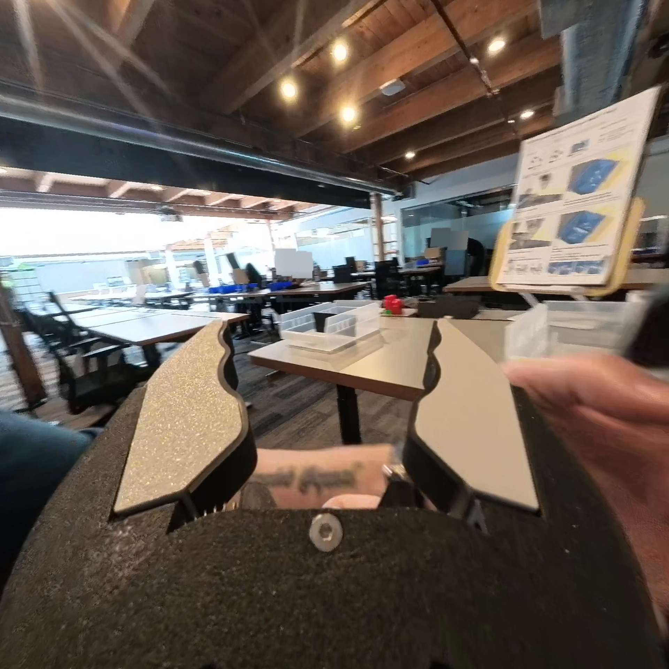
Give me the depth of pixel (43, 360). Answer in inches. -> 167.2
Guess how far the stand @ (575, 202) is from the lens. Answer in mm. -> 740
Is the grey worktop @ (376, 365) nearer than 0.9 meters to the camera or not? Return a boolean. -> true
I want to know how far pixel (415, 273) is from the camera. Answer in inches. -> 186.5
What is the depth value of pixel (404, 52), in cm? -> 319.0
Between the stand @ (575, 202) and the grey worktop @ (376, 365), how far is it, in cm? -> 68.5
